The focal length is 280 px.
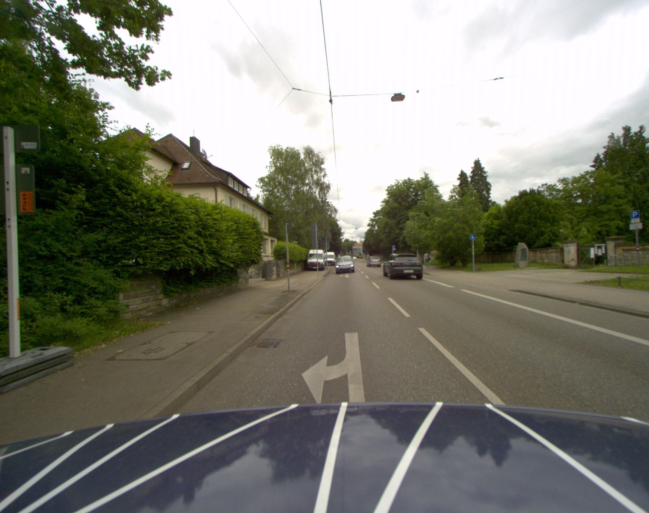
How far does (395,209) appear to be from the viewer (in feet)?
183

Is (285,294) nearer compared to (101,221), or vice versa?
(101,221)

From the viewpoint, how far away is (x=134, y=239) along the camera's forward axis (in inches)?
265

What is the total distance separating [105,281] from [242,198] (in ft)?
73.5

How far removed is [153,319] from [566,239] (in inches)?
1046

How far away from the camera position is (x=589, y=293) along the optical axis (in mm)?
8332

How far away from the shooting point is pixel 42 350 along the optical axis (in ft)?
15.7

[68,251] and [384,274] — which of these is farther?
[384,274]

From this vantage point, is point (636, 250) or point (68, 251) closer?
point (68, 251)

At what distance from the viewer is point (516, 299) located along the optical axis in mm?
8191

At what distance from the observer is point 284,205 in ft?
115

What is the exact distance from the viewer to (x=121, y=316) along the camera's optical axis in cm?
596

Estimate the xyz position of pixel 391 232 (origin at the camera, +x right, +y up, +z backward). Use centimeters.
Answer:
(1402, 486, -5732)

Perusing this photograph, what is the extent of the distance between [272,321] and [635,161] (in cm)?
6199

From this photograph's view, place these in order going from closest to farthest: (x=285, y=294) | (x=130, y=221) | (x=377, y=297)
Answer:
(x=130, y=221), (x=377, y=297), (x=285, y=294)

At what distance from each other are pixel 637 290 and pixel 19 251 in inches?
613

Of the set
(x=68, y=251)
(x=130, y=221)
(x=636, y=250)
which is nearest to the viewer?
(x=68, y=251)

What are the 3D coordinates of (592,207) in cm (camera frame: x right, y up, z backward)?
(4613, 843, -4494)

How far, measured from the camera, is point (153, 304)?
308 inches

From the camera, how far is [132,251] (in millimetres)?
6723

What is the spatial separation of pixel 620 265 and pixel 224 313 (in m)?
21.3

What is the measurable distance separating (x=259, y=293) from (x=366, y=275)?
8.70 meters

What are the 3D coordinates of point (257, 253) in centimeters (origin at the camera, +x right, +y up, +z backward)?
(-336, 15, -1461)
